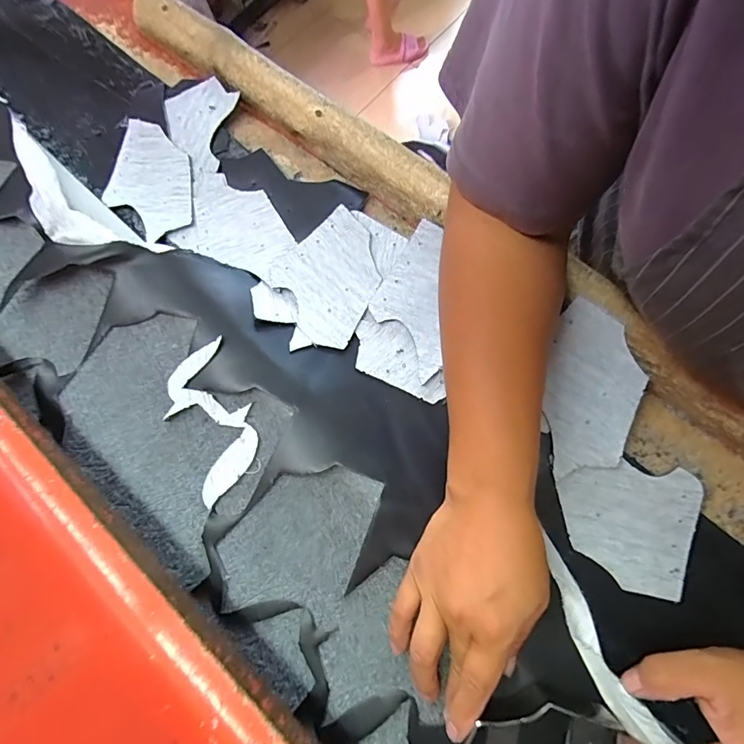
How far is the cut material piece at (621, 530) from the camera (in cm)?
34.3
